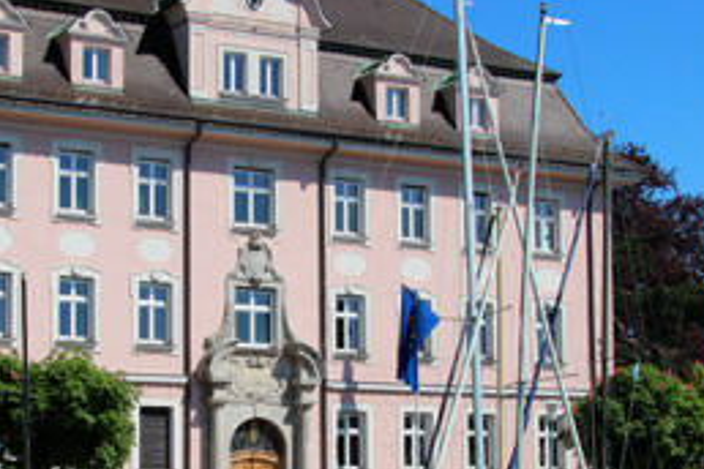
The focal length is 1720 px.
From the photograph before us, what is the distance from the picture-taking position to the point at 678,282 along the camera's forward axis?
7180 centimetres

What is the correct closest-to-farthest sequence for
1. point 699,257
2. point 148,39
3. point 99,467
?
point 99,467
point 148,39
point 699,257

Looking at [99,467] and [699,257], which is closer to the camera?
[99,467]

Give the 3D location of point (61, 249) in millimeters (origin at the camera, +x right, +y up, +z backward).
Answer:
(-7618, -388, -44873)

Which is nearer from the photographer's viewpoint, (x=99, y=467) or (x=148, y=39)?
(x=99, y=467)

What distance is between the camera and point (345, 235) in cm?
4933

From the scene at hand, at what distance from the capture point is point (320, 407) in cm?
4817

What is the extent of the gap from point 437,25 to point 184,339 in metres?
14.7

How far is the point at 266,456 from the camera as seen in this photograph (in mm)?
47161

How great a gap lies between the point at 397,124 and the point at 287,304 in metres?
6.52

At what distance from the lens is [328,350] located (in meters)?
48.6

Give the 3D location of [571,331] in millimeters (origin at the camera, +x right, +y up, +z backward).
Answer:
(6793, -3004, -53387)

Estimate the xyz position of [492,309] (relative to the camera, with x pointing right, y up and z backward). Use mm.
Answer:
(3913, -2096, -48042)

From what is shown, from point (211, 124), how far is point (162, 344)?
6130 mm

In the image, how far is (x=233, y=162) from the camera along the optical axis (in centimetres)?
4774

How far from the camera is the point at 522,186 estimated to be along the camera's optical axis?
52.6m

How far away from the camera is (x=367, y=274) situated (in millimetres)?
49727

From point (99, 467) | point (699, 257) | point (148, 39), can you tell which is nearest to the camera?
point (99, 467)

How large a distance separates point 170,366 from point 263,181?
6014mm

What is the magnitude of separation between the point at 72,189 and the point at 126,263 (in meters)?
2.45

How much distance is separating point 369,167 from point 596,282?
9.52 meters

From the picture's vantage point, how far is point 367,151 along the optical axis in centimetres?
4934

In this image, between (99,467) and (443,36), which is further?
(443,36)
